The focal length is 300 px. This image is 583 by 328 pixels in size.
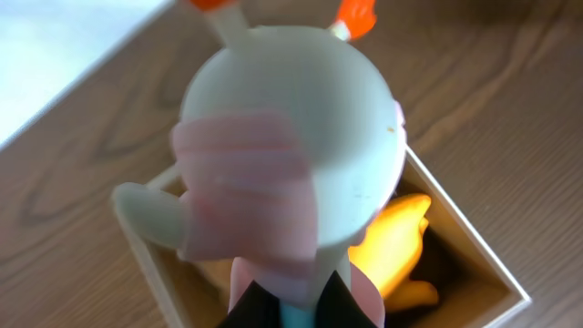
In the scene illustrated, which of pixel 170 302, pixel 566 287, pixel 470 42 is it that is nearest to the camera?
pixel 170 302

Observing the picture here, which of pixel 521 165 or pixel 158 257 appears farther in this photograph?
pixel 521 165

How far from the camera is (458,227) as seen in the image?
186 millimetres

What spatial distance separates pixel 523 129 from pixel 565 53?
87 mm

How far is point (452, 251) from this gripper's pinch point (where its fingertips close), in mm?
196

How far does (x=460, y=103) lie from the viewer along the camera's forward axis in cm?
28.6

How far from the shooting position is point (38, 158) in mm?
350

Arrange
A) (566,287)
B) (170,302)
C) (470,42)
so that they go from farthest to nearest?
(470,42) → (566,287) → (170,302)

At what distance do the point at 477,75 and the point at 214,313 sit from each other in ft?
1.054

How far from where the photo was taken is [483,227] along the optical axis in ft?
0.854

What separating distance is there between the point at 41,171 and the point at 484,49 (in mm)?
506

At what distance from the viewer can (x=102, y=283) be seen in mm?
306

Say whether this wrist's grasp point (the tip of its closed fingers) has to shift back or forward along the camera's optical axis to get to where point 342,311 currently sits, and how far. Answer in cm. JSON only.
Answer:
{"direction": "back", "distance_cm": 3.3}

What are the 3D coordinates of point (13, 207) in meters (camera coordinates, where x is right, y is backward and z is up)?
(-0.327, -0.342, -0.050)

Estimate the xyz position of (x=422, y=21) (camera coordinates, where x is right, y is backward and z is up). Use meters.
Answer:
(0.136, -0.309, 0.150)

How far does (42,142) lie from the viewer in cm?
35.4

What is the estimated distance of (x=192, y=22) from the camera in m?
0.354

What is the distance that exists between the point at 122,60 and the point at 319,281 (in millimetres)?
392

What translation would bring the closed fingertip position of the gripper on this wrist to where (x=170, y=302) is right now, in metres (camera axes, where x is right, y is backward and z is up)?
(-0.081, -0.102, -0.059)

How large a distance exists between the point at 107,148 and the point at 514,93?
0.432 metres

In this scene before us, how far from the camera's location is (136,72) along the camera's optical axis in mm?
353

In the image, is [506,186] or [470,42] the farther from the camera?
[470,42]

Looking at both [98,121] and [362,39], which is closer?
[362,39]

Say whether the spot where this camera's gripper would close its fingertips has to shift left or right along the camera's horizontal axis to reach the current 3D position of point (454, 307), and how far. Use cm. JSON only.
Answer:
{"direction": "right", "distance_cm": 11.4}

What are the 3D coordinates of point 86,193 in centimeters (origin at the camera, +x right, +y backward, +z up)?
(-23.4, -33.1, -3.3)

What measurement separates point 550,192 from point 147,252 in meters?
0.337

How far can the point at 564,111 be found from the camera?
0.269m
